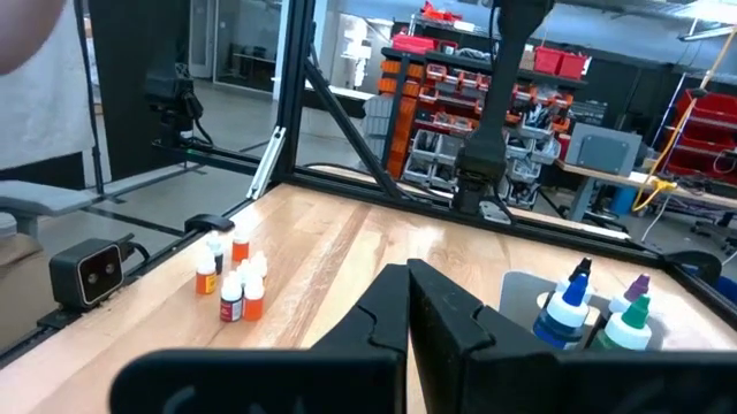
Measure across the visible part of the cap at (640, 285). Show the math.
Physical span ≈ 2.4 cm
Edge pixels: (629, 299), (648, 277)
Apparent span = √((648 − 629)² + (299 − 277)²) = 29 px
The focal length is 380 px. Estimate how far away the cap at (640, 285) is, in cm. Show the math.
Depth = focal length × physical span ÷ apparent span = 380 × 2.4 ÷ 29 = 31.4 cm
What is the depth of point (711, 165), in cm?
333.7
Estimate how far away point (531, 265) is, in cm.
58.6
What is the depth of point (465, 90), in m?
2.086
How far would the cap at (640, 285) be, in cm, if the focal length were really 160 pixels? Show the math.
Depth = focal length × physical span ÷ apparent span = 160 × 2.4 ÷ 29 = 13.2 cm
